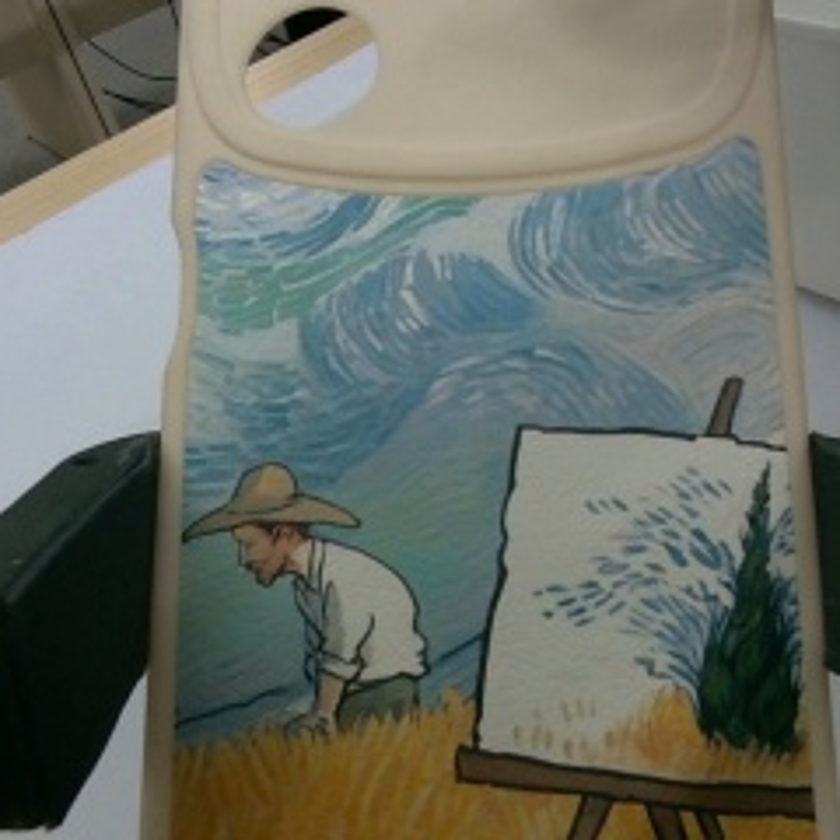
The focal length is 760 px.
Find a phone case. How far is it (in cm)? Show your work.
Location: (484, 638)
Edges: (166, 420), (803, 420)
Size in the image = 803 − 166 = 637 px
Actual size ≈ 7.0 cm
Distance from the camera = focal length × actual size ÷ size in the image = 760 × 7.0 ÷ 637 = 8.4 cm
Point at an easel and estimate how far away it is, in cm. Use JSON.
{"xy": [603, 789], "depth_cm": 7.9}
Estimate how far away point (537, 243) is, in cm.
8.3
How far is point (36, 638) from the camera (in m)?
0.065
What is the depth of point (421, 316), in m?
0.082
